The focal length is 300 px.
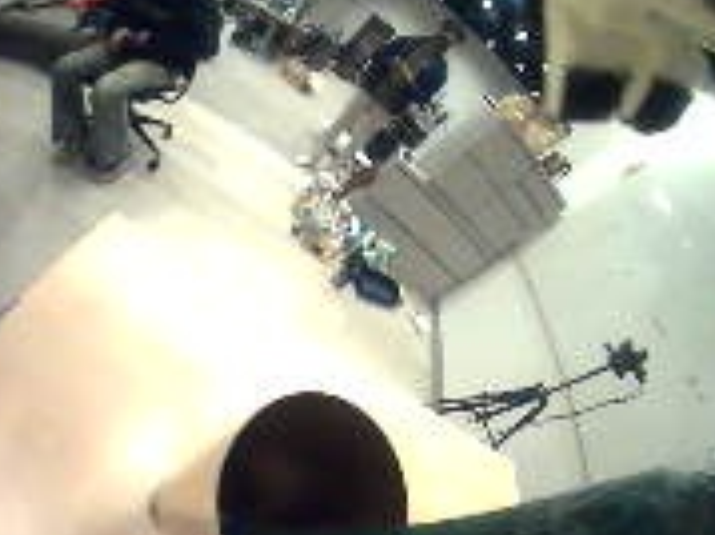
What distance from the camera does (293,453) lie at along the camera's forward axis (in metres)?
0.163

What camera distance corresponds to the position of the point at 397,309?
195.9cm

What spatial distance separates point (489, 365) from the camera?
1501 mm

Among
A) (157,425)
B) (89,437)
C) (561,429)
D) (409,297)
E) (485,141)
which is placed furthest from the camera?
(409,297)

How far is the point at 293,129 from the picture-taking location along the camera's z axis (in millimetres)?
2791

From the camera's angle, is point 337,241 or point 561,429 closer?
point 561,429

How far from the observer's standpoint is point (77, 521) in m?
0.128

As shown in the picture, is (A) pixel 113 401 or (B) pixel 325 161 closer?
(A) pixel 113 401

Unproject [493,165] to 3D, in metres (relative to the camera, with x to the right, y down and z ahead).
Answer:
(0.763, -0.614, 1.678)

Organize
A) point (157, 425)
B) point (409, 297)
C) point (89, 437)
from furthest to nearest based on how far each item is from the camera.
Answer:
point (409, 297) > point (157, 425) > point (89, 437)

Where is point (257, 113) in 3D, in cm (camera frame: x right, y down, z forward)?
(-84.1, -142.5, 257.8)

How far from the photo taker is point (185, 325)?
0.343 metres

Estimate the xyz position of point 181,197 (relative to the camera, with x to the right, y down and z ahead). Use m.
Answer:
(-0.848, -0.394, 1.381)

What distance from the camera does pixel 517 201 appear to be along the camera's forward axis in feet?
5.777

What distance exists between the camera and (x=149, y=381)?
0.270 meters

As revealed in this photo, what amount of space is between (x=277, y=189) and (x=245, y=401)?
1.810 meters

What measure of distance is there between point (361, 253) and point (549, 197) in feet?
3.926

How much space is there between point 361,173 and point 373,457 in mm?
2196

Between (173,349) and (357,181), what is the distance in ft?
6.344

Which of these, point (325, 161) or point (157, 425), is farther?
point (325, 161)

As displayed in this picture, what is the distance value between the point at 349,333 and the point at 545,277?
1.155 metres

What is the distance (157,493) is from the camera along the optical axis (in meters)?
0.162

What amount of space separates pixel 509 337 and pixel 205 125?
7.873ft
